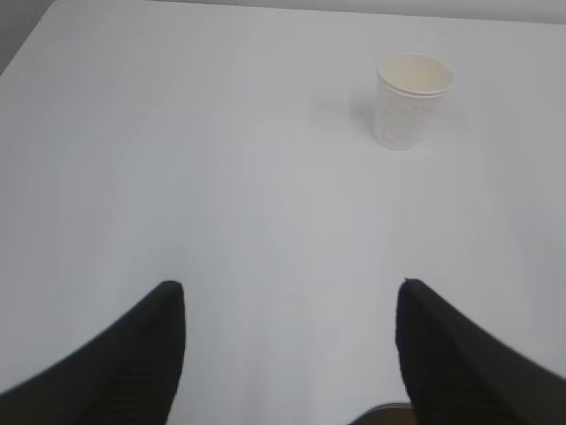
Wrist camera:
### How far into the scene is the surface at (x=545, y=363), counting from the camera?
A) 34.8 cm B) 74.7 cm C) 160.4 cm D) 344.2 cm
A

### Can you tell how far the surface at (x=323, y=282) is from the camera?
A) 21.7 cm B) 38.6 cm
B

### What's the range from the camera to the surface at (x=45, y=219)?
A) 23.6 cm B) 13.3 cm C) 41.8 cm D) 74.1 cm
C

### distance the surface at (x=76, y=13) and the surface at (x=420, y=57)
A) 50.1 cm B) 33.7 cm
A

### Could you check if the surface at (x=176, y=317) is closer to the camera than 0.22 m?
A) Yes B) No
A

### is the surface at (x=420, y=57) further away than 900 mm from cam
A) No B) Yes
A

